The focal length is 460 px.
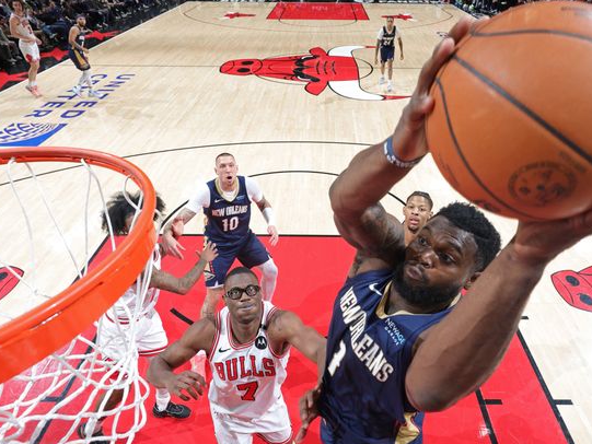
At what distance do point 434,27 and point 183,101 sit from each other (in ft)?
35.8

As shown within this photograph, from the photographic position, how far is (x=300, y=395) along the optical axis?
11.1 feet

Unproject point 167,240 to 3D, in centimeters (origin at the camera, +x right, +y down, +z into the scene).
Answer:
(-91, 13, 340)

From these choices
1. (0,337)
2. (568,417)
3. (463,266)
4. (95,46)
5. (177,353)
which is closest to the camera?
(0,337)

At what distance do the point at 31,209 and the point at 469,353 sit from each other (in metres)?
6.02

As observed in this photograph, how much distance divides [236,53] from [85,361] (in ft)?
39.4

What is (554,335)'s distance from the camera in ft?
12.4

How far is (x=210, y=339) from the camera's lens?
2.42 metres

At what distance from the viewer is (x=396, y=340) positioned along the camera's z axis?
155cm

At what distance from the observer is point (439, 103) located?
1.03 meters

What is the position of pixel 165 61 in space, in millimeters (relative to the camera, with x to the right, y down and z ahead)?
(-3287, -4091, 12054)

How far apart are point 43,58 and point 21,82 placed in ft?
7.97

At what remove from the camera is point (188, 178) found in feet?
21.0

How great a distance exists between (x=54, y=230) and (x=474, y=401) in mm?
4731

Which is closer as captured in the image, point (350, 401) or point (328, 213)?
point (350, 401)

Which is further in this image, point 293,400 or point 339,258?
point 339,258

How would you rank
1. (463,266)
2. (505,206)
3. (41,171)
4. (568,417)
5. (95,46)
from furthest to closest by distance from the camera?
(95,46)
(41,171)
(568,417)
(463,266)
(505,206)

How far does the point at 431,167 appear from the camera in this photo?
650 cm

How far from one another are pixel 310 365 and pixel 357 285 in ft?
6.66

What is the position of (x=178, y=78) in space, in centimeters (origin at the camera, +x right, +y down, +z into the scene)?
(-265, -329, 1078)

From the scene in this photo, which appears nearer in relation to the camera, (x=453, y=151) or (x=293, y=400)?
(x=453, y=151)

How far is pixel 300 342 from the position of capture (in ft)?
7.48

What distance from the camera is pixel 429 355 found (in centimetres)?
116
